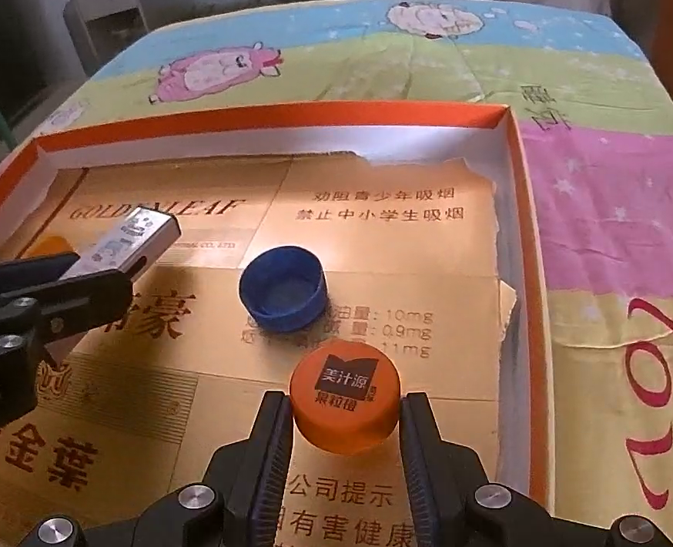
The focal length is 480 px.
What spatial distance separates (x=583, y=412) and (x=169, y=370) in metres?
0.147

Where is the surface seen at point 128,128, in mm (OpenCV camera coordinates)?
(-123, -86, 253)

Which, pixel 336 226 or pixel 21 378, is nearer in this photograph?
pixel 21 378

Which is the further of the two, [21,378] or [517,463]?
[517,463]

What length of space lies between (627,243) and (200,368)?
0.185 meters

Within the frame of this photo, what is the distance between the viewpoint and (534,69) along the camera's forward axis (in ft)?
0.980

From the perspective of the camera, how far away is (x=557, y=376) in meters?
0.149

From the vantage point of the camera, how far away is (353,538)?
123 mm

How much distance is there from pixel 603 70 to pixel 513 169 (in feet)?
0.656

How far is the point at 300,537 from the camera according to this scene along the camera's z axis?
12.5 centimetres

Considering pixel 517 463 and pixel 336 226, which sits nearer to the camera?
pixel 517 463

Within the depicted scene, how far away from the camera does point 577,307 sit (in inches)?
6.53

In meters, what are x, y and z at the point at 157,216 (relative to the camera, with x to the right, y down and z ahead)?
(-0.074, -0.024, 0.186)

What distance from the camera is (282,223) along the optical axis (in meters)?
0.210

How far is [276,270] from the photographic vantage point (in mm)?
174

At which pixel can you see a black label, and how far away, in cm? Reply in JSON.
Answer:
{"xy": [344, 378], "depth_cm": 12.2}

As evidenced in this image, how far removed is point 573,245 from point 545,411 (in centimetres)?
10.1

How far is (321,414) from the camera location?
0.116 meters
